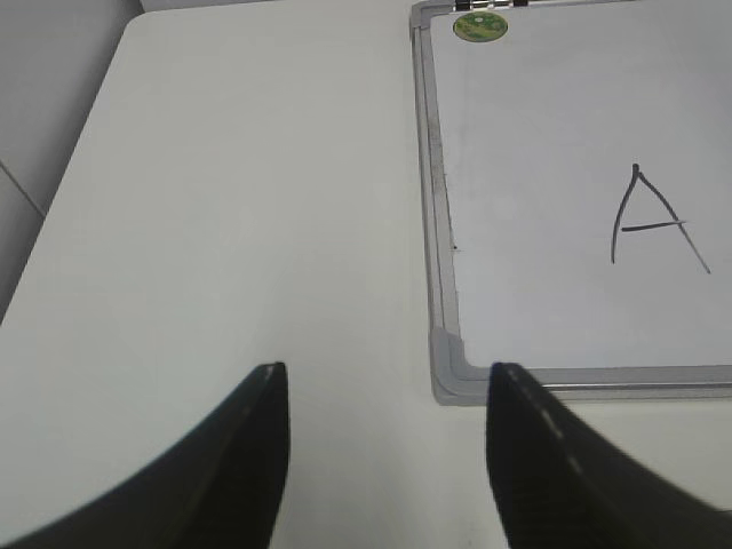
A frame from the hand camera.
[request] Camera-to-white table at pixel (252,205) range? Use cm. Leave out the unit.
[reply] 46.9
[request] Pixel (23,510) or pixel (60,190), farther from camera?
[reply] pixel (60,190)
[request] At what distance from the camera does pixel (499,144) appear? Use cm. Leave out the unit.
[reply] 48.3
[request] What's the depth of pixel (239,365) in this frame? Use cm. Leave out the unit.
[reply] 37.9
